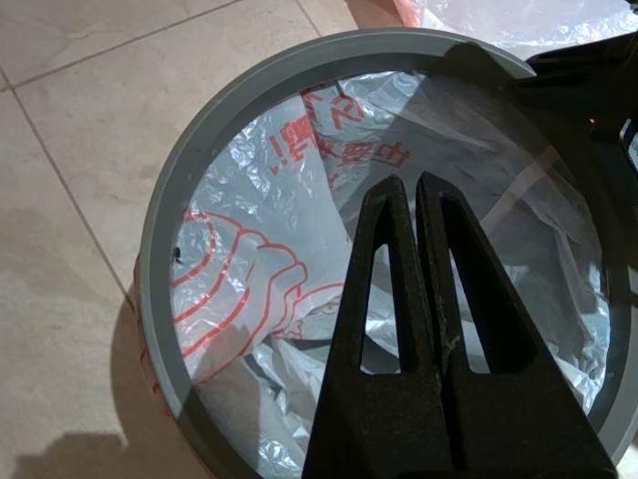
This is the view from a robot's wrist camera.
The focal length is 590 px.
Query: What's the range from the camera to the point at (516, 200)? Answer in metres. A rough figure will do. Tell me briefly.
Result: Measured from the camera, the point at (516, 200) is 0.33 m away.
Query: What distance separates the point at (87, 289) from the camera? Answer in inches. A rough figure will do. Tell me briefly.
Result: The point at (87, 289) is at a depth of 22 in.
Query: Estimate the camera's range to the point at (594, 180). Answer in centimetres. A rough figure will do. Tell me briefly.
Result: The distance between the lens and the point at (594, 180) is 32 cm.
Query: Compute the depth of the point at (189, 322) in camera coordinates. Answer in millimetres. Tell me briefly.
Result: In this image, the depth of the point at (189, 322) is roughly 297 mm.
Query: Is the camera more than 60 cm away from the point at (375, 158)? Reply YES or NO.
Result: NO.
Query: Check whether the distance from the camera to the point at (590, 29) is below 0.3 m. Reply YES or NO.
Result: NO.
